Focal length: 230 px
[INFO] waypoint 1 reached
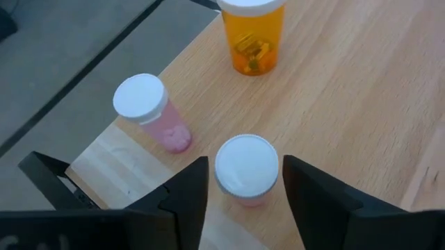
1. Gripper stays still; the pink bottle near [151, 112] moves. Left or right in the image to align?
right
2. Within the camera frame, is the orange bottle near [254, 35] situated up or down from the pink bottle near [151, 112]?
up
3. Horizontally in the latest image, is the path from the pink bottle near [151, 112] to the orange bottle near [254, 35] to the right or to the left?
right
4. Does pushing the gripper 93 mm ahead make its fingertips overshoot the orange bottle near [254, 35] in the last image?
yes
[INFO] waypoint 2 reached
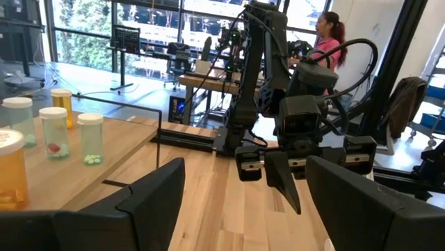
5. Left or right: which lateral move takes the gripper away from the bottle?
right
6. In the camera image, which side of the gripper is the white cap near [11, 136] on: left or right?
left
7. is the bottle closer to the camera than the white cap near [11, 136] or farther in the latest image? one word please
farther
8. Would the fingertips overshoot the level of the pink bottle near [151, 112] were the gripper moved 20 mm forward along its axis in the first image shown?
yes
